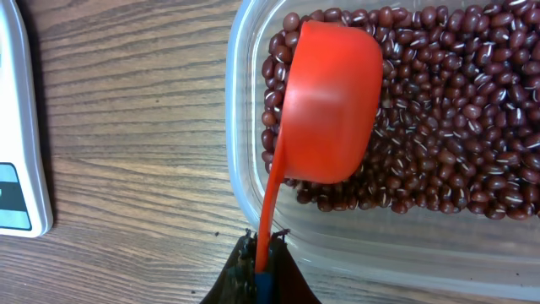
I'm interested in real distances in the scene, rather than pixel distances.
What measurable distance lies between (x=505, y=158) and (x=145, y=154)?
20.8 centimetres

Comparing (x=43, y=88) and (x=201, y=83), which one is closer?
(x=201, y=83)

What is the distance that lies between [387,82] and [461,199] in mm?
64

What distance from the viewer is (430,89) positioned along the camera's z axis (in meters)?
0.130

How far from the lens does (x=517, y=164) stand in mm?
117

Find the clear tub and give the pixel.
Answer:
(243, 176)

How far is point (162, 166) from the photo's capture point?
0.641 feet

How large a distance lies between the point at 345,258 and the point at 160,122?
0.153 m

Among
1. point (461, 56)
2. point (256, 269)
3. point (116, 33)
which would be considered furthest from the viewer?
point (116, 33)

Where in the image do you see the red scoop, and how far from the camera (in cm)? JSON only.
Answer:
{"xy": [328, 100], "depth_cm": 9.1}

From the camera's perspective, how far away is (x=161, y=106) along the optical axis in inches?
7.49

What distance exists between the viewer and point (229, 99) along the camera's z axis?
0.330 feet

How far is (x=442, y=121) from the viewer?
130mm

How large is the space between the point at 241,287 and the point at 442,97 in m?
0.125

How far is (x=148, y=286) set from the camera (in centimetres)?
21.1

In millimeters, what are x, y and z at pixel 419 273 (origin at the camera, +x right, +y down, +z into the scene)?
(91, 73, 162)

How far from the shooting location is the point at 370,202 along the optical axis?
13.2 centimetres

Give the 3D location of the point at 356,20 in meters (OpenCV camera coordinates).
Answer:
(0.039, -0.058, 0.121)

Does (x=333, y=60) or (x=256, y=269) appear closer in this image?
(x=256, y=269)
